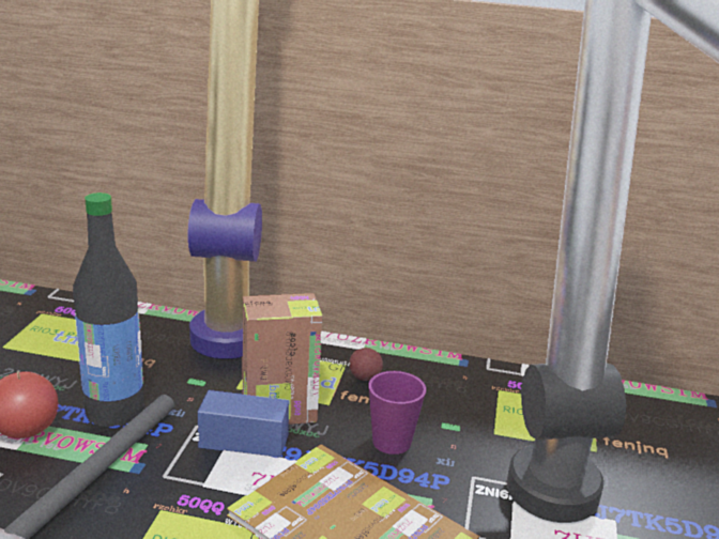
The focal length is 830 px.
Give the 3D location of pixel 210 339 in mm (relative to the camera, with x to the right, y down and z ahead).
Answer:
(-218, 103, 1219)

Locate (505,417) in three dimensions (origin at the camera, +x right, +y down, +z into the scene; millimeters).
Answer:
(201, 204, 1146)

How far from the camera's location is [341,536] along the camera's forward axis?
909 mm

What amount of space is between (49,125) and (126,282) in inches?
25.58

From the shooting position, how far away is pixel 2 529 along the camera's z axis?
34.17 inches

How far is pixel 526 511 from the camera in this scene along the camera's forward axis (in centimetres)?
97.3

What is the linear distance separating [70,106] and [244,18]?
0.537 m

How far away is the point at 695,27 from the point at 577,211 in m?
0.213

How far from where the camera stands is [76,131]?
1517 mm

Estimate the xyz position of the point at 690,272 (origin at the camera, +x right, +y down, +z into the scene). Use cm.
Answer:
(55.2, 0.5, 139.0)

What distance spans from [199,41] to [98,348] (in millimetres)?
612

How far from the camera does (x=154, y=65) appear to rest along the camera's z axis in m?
1.433

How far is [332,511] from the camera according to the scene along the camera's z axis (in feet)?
3.093

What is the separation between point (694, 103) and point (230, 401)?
0.829 meters

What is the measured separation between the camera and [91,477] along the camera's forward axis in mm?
961

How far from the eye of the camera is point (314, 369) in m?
1.071

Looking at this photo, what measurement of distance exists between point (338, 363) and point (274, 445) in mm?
240

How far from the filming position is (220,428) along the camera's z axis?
1027 millimetres
